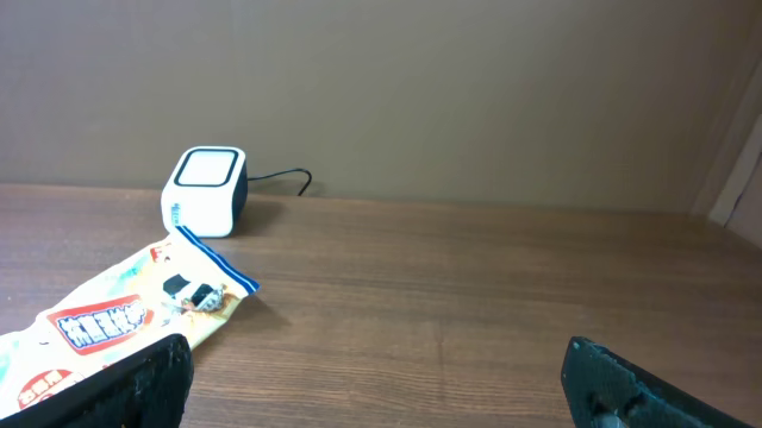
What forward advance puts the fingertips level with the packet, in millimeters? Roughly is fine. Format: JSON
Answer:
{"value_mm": 205}
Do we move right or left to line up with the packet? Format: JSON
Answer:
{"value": "left"}
